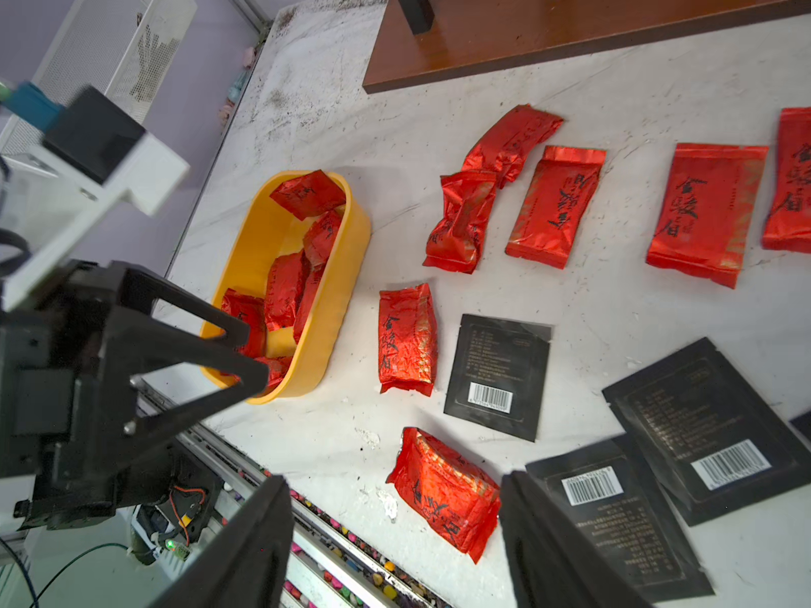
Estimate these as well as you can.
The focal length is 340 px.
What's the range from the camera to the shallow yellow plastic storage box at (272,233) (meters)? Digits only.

0.455

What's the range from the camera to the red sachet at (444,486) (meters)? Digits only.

0.272

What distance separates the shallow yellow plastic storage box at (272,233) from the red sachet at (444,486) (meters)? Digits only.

0.350

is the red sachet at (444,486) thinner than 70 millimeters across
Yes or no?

yes

